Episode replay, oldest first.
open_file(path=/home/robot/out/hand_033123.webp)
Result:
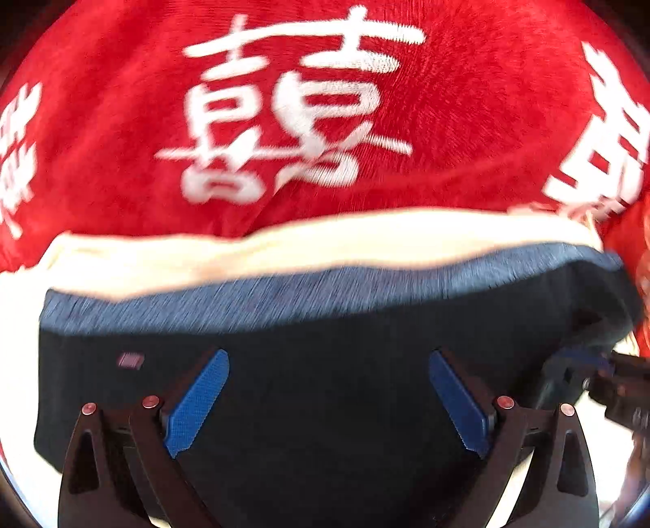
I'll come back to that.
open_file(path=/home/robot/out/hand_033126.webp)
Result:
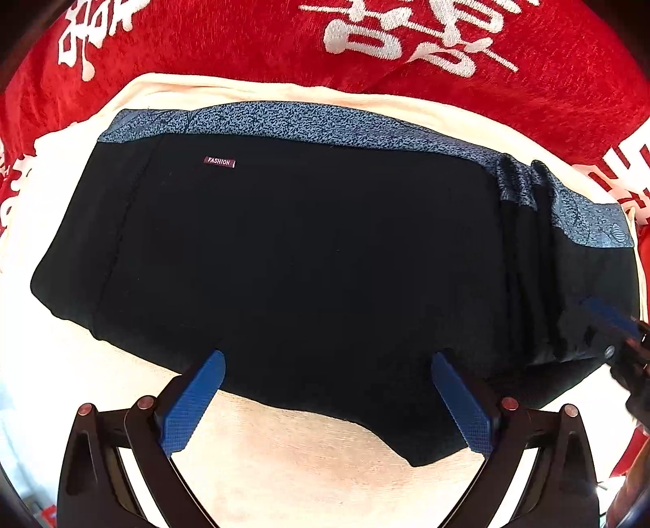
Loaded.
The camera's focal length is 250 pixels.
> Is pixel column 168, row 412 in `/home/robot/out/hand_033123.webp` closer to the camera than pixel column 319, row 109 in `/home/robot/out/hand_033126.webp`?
yes
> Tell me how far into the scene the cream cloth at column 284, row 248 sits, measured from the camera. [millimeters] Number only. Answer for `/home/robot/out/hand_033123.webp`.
186
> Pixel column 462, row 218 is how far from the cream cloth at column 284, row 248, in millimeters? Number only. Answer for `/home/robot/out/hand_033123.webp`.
155
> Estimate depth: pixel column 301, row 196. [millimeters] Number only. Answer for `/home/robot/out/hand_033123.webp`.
179
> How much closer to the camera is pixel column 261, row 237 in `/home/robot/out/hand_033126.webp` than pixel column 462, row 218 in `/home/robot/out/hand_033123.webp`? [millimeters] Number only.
35
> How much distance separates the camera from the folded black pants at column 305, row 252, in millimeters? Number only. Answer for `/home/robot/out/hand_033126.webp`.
156
